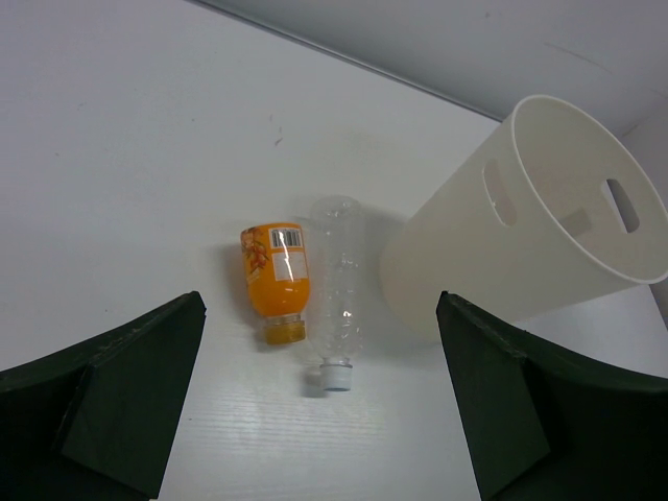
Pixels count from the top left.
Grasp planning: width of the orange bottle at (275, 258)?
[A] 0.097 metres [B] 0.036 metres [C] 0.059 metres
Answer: [C] 0.059 metres
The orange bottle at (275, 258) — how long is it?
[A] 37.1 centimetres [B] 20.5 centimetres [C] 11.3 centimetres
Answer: [C] 11.3 centimetres
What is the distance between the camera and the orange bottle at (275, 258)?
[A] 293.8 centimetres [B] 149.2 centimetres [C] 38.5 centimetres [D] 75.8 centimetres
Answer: [C] 38.5 centimetres
